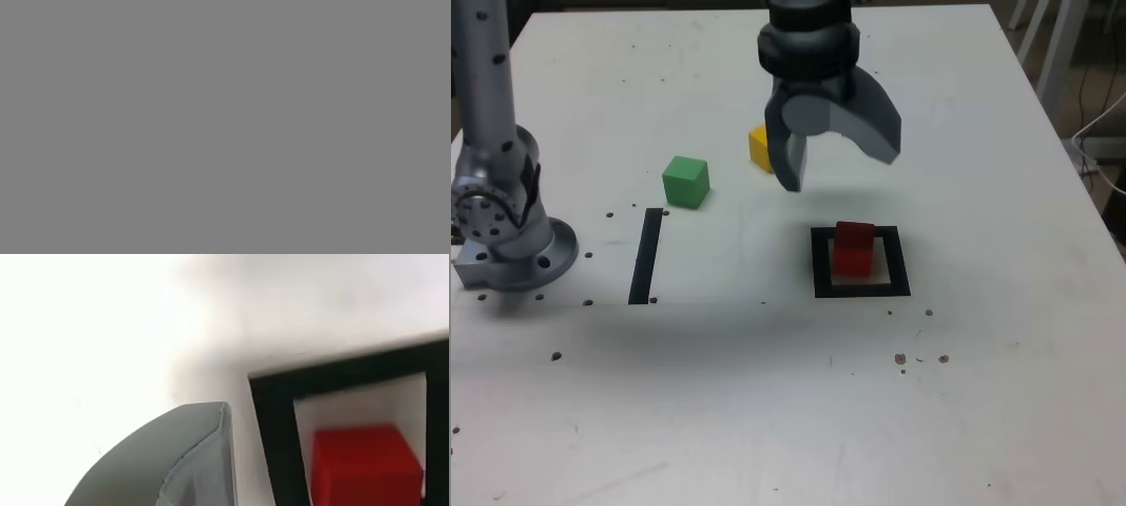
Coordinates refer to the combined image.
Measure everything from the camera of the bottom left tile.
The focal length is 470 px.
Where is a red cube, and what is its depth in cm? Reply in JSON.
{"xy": [364, 482], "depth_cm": 20.2}
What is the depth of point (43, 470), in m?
0.238
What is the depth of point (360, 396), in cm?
21.8
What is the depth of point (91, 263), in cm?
18.4
